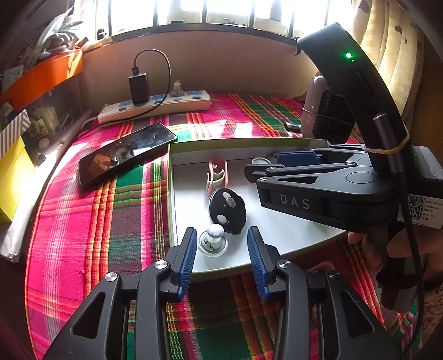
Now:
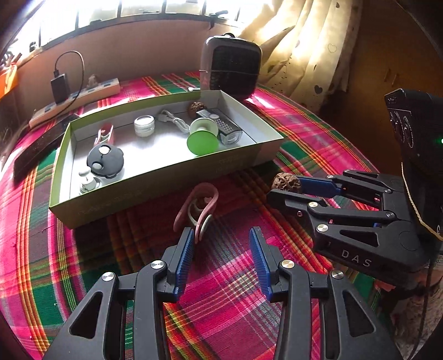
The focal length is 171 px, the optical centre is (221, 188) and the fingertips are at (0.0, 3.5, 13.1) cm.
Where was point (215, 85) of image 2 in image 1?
[317, 130]
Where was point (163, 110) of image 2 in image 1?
[275, 153]
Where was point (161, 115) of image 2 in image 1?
[272, 157]
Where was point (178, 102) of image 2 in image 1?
[289, 147]
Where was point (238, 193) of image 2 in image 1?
[343, 261]
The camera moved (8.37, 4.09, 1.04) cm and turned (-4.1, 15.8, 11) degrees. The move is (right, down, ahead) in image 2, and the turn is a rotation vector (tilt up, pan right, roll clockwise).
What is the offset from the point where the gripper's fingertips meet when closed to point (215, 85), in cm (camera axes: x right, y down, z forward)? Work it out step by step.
Match in image 1: (317, 130)
Lens distortion: too large to triangulate
Depth ≈ 27.6 cm
Right of the camera ≈ -1.1 cm
Down from the camera ≈ -19.0 cm
Offset = (right, down, depth) - fingertips = (-1.1, -19.0, 27.6) - (0.0, 3.5, 13.1) = (-1.1, -22.5, 14.5) cm
Between the fingers? no
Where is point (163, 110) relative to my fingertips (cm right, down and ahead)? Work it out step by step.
Match in image 1: (275, 153)
Lens distortion: too large to triangulate
Depth ≈ 21.5 cm
Right of the camera ≈ -8.3 cm
Down from the camera ≈ -11.0 cm
Offset = (right, down, depth) - fingertips = (-8.3, -11.0, 21.5) - (0.0, 3.5, 13.1) = (-8.3, -14.5, 8.4) cm
Between the fingers? no
